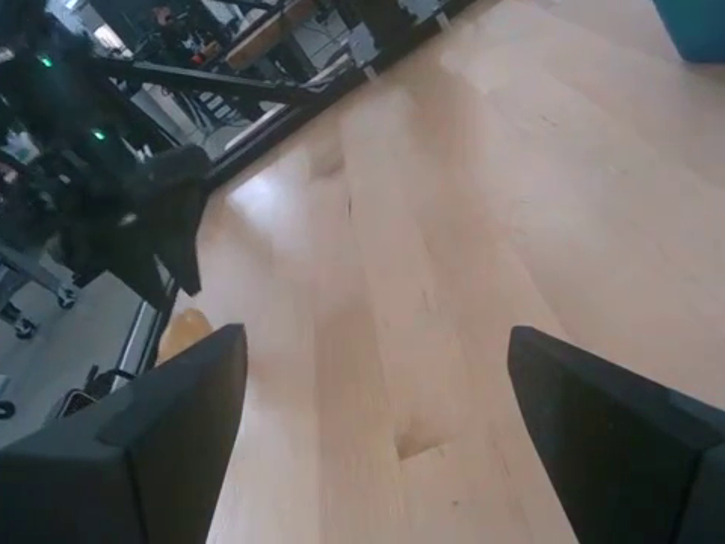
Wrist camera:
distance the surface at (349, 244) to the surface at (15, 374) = 400.4 cm
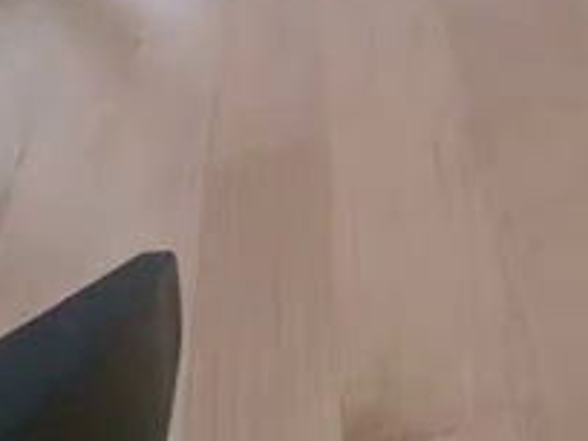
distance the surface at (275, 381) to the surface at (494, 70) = 12.6 cm
